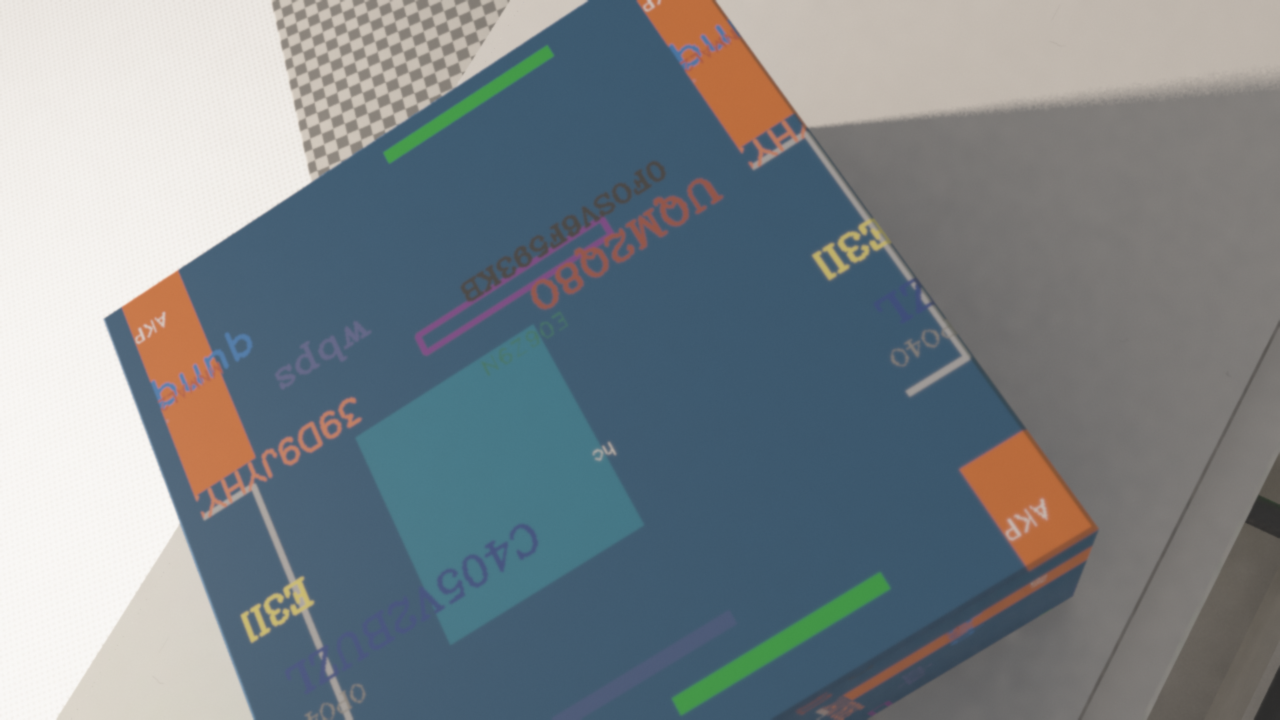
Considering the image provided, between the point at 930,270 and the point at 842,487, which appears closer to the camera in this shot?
the point at 842,487

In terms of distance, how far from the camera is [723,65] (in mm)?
227

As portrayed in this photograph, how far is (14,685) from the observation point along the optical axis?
5.483 feet

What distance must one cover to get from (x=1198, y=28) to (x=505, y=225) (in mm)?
173

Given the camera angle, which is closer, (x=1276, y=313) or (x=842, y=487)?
(x=842, y=487)

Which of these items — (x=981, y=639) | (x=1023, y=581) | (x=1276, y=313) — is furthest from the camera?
(x=1276, y=313)

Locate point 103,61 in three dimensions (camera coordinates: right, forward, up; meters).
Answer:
(-0.854, 1.979, 0.475)

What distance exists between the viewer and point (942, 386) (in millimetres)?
198

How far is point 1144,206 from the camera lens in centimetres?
27.8

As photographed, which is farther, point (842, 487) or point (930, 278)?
point (930, 278)

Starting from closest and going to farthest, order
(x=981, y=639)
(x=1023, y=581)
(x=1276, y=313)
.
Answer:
(x=1023, y=581)
(x=981, y=639)
(x=1276, y=313)

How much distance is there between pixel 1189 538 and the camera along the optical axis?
26.5 cm

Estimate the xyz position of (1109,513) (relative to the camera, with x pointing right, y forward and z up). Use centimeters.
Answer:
(9.8, 26.0, -3.2)

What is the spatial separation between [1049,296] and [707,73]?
0.101 m

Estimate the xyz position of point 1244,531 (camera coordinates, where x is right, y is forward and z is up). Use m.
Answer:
(0.233, 0.479, -0.066)

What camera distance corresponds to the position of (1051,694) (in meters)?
0.253

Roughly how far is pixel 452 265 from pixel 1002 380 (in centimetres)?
12.5

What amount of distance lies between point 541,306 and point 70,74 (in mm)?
2031

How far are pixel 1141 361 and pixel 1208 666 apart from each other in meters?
0.254

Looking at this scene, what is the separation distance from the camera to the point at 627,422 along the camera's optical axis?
211 millimetres

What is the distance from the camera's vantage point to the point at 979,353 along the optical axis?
0.912 feet

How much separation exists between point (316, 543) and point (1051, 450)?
0.154 meters

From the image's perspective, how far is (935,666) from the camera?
23.8 centimetres
